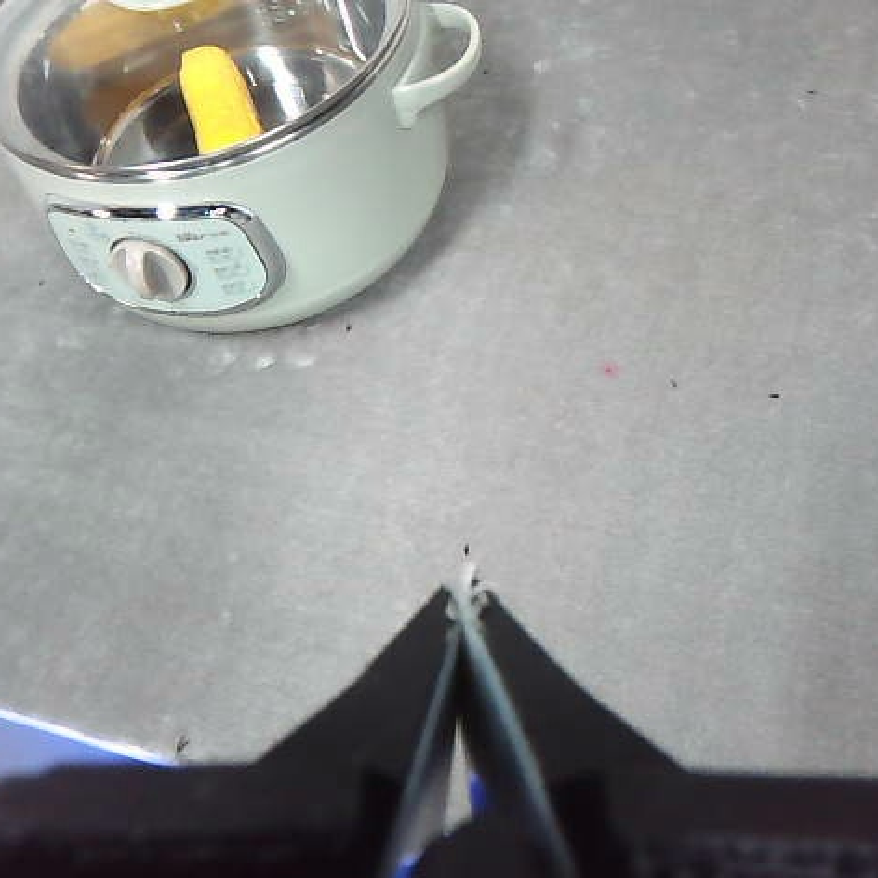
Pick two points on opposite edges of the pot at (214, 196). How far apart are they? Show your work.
True size ≈ 22.9 cm
Edge pixels: (13, 166), (447, 166)
Size in pixels = 447 - 13 = 434 px
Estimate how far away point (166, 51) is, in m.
0.530
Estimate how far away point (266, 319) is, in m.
0.477
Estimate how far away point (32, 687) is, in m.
0.416
